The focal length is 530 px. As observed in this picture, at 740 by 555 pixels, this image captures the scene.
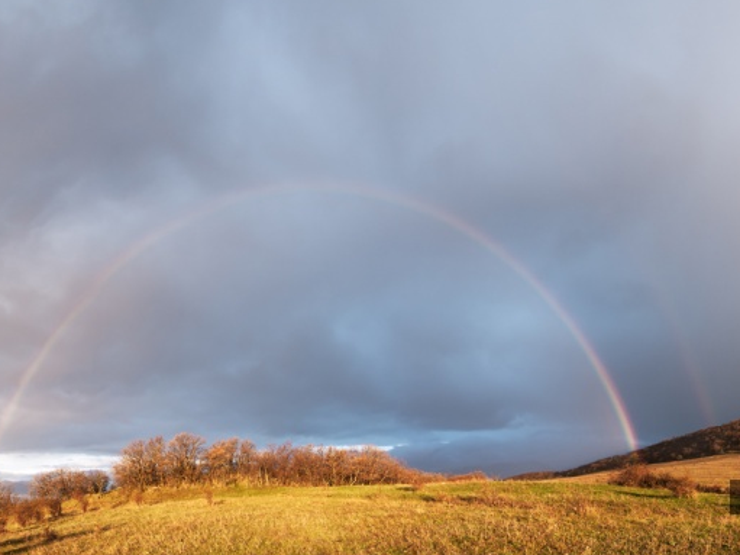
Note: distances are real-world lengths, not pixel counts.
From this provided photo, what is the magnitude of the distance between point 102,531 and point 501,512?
28254 millimetres

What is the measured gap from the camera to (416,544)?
25694 mm

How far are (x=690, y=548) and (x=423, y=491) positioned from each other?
132 ft

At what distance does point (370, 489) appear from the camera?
69.6 metres

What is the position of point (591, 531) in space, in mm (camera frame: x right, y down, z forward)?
(11940, 13623, 27549)

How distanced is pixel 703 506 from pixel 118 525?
44066 millimetres

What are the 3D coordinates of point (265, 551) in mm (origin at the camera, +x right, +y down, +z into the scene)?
(-4952, 13451, 26673)

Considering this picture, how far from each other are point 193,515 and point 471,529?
2613cm

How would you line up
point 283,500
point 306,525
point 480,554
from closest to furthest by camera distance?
point 480,554 < point 306,525 < point 283,500

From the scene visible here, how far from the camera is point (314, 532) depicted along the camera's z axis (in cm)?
3150

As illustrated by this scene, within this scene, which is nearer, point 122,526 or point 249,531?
point 249,531

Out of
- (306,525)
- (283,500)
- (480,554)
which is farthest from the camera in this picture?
(283,500)

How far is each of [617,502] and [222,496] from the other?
5037 centimetres

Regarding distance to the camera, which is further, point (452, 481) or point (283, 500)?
point (452, 481)

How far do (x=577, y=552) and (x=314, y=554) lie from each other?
38.8 ft

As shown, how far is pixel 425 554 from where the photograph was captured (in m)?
23.4

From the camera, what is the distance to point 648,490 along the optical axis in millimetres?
50891

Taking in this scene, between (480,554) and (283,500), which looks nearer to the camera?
(480,554)

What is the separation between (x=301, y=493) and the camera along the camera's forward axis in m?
67.9

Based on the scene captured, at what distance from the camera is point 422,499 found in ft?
171

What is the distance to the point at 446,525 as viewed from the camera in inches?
1243

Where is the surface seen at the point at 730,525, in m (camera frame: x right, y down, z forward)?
(20.22, 13.92, 28.08)

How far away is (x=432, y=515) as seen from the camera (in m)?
37.2
